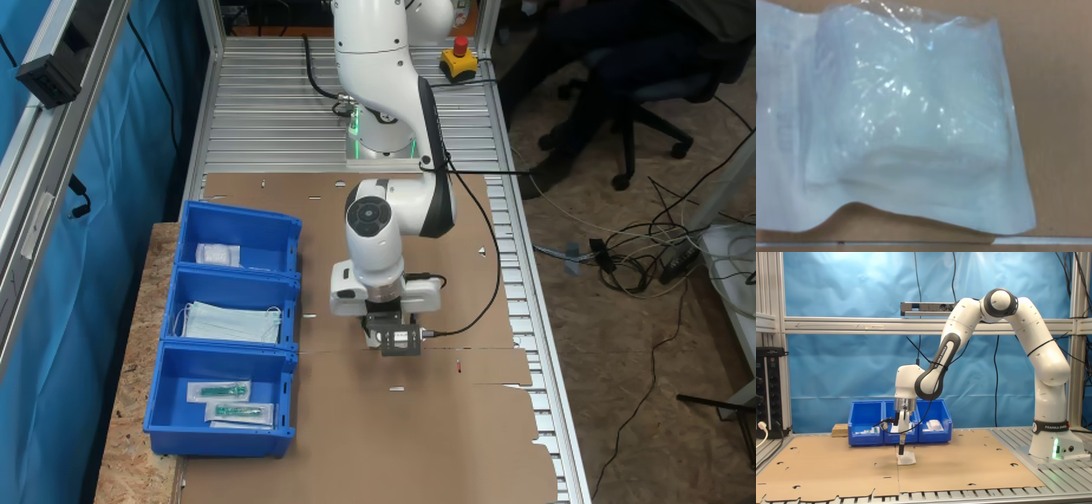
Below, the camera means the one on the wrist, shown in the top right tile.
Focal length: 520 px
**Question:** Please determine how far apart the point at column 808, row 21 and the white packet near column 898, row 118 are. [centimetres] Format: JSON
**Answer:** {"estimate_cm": 5.8}

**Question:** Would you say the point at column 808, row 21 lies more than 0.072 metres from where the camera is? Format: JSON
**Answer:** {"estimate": true}

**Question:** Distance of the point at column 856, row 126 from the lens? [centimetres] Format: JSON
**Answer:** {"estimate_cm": 11.9}

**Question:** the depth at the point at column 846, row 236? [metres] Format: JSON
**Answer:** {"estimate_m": 0.139}

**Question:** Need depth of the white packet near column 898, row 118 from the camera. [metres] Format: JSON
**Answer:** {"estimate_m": 0.121}

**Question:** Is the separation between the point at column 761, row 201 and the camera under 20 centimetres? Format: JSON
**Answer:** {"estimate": true}

